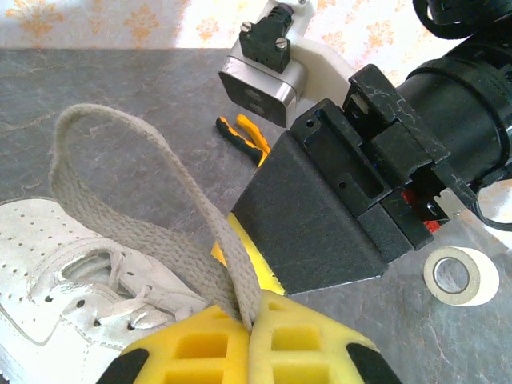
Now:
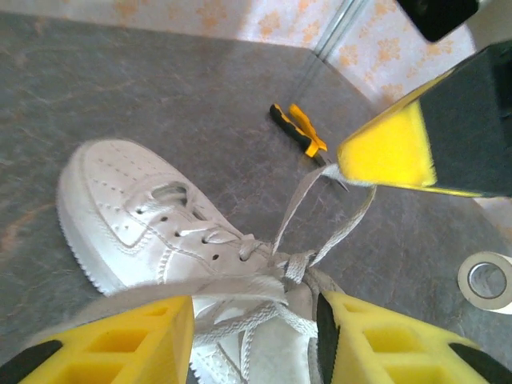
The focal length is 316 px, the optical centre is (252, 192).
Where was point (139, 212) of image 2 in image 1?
[48, 300]
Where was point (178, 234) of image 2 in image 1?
[97, 323]
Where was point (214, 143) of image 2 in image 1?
[156, 172]
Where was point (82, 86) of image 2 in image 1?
out of view
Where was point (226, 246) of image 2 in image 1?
[156, 331]
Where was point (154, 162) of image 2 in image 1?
[71, 222]
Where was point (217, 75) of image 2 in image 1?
[154, 92]
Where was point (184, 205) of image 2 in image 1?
[109, 275]
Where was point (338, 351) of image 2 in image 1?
on the gripper
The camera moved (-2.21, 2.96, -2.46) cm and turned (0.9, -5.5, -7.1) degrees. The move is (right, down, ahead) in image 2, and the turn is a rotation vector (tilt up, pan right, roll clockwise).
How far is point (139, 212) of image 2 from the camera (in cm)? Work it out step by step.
In image 1: (48, 300)
Lens distortion: small
With the camera's turn undone = (48, 300) rotated by (-0.9, 5.5, 7.1) degrees = (77, 276)
Disparity in y = 276 - 212 = 64 px
Pixels from centre = 276 - 192 = 84 px
Depth = (focal length · move down - pixels from centre · move ahead) / disparity = (316 · 2.96 - 84 · (-2.46)) / 64 = (935.36 - (-206.64)) / 64 = 1142 / 64 = 17.8 cm
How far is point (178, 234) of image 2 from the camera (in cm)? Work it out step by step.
In image 1: (97, 323)
Lens distortion: small
With the camera's turn undone = (97, 323) rotated by (-0.9, 5.5, 7.1) degrees = (118, 305)
Disparity in y = 305 - 234 = 71 px
Pixels from centre = 305 - 192 = 113 px
Depth = (focal length · move down - pixels from centre · move ahead) / disparity = (316 · 2.96 - 113 · (-2.46)) / 71 = (935.36 - (-277.98)) / 71 = 1213.34 / 71 = 17.1 cm
